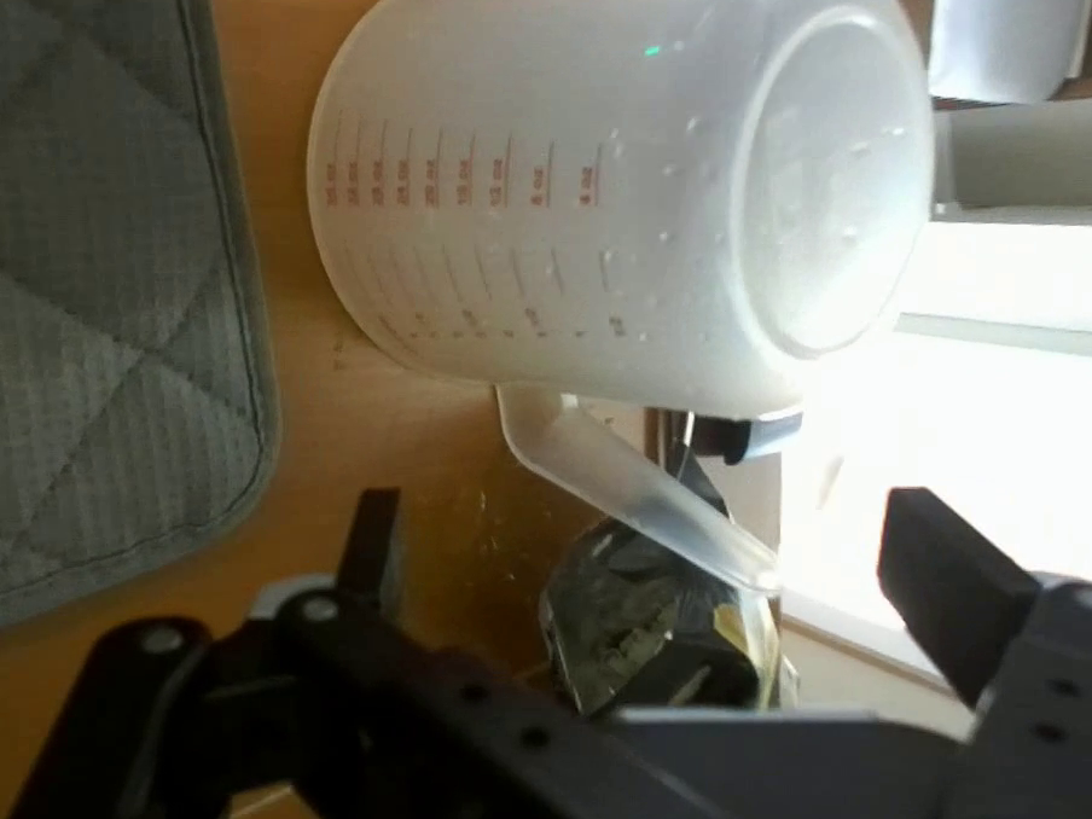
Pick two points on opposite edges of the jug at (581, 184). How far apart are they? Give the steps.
Physical span: about 15.8 cm
Endpoints: (325, 78), (888, 312)
Span in the image = sqrt((888 - 325)^2 + (312 - 78)^2) = 610 px
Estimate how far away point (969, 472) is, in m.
1.429
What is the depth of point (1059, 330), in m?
1.328
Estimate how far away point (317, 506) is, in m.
0.270
